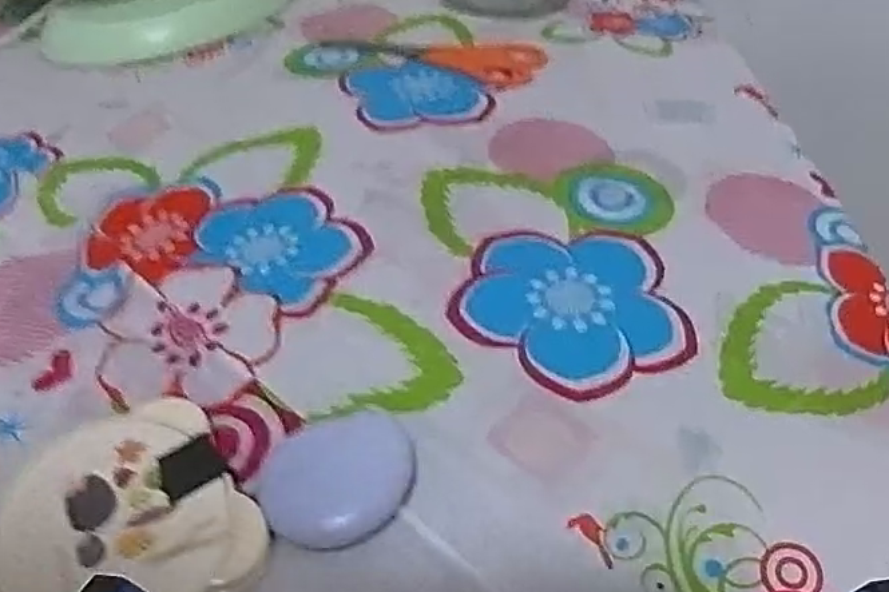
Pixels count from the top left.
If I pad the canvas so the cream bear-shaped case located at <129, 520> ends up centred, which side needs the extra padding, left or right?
left
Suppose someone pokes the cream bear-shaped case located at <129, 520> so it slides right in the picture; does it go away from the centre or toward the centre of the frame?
toward the centre
